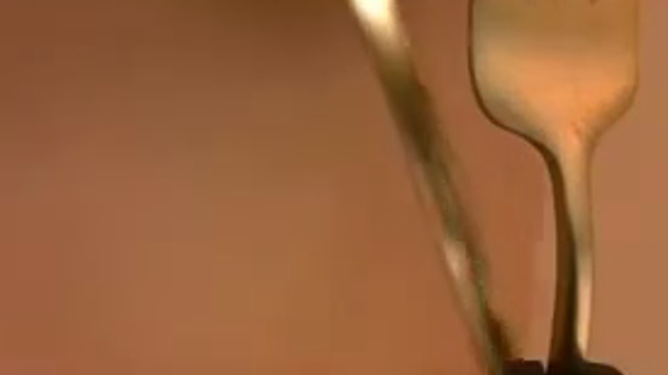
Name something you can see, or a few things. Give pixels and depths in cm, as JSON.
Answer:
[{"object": "gold fork", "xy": [564, 8], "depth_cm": 9.1}]

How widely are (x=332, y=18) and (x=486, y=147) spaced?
3.6 cm

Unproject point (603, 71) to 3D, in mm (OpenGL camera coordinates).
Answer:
(32, 14, -92)

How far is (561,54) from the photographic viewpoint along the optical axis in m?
0.092

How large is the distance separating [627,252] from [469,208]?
0.144 ft

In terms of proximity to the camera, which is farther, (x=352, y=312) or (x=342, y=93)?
(x=352, y=312)

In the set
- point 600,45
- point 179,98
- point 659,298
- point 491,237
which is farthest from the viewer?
point 659,298

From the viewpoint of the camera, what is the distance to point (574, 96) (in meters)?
0.092

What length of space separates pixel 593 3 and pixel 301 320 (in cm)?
7.8

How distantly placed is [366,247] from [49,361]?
5.3 cm

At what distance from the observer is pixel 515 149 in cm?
13.2

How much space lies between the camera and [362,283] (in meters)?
0.142

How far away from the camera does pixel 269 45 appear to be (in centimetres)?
11.1

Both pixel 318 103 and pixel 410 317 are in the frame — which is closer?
pixel 318 103

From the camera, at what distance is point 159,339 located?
13.8 centimetres

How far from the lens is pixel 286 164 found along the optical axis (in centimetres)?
12.3

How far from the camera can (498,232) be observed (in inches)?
5.62

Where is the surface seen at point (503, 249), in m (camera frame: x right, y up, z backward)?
(0.032, -0.012, -0.145)
